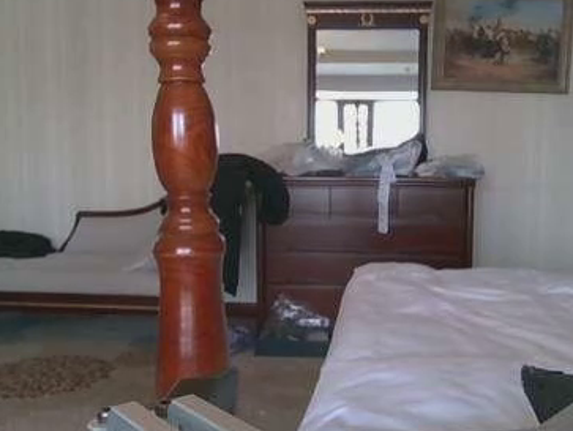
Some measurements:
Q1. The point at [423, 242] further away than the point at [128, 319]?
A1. No.

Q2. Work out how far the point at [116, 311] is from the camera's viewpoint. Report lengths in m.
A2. 3.34 m.

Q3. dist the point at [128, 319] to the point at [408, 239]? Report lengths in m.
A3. 1.76 m.

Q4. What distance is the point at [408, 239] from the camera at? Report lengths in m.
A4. 3.29 m.

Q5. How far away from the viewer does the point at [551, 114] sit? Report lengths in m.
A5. 3.61 m.

